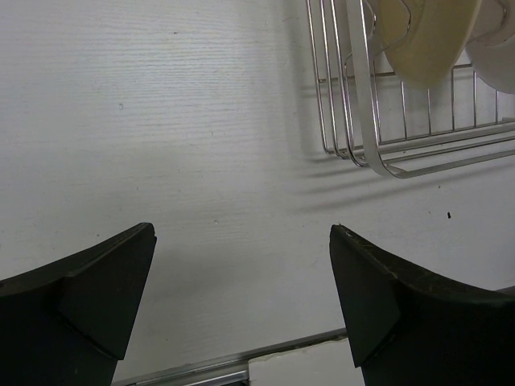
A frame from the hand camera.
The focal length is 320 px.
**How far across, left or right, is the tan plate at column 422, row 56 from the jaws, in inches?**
That's 4.8 inches right.

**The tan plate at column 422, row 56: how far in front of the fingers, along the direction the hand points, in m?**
About 0.130 meters.

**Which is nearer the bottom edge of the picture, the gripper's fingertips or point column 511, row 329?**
Point column 511, row 329 is closer to the bottom edge than the gripper's fingertips.

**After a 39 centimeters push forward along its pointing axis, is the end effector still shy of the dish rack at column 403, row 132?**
no

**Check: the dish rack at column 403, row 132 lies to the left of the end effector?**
no

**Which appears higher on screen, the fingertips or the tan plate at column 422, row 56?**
The tan plate at column 422, row 56 is higher in the image.

